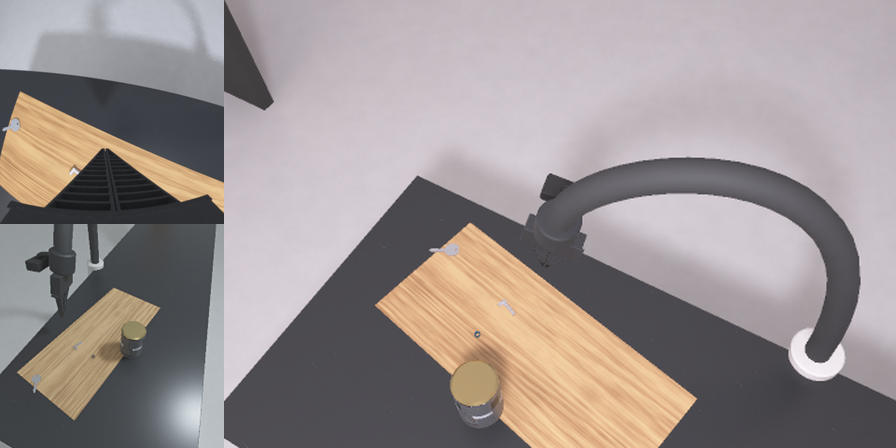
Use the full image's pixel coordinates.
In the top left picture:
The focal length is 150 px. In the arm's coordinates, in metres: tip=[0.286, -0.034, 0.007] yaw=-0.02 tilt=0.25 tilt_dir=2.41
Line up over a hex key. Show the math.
Hex key: pixel (73, 171)
Going straight down, the gripper lands at: (111, 141)
Offset right in the image ≈ -0.063 m
Offset up in the image ≈ -0.053 m
Image right, in the arm's axes = (cos(yaw), sin(yaw)) = (cos(-0.02), sin(-0.02)) = (1.000, -0.020)
Image up, in the arm's axes = (-sin(yaw), cos(yaw)) = (0.020, 1.000)
Move = offset right * image right + offset up * image up = -0.063 * (1.000, -0.020) + (-0.053) * (0.020, 1.000) = (-0.064, -0.052) m
Target = tip + move = (0.286, -0.034) + (-0.064, -0.052) = (0.222, -0.086) m
Length of the move = sqrt((-0.064)^2 + (-0.052)^2) = 0.082 m
Already lined up (within 0.02 m)? 0.082 >= 0.02, so no
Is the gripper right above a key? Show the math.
Key: pixel (13, 125)
Going straight down, the gripper lands at: (111, 141)
Offset right in the image ≈ -0.198 m
Offset up in the image ≈ 0.021 m
Image right, in the arm's axes = (cos(yaw), sin(yaw)) = (cos(-0.02), sin(-0.02)) = (1.000, -0.020)
Image up, in the arm's axes = (-sin(yaw), cos(yaw)) = (0.020, 1.000)
Move = offset right * image right + offset up * image up = -0.198 * (1.000, -0.020) + 0.021 * (0.020, 1.000) = (-0.198, 0.025) m
Target = tip + move = (0.286, -0.034) + (-0.198, 0.025) = (0.088, -0.009) m
Length of the move = sqrt((-0.198)^2 + 0.025^2) = 0.200 m
Lined up (within 0.02 m)? 0.200 >= 0.02, so no
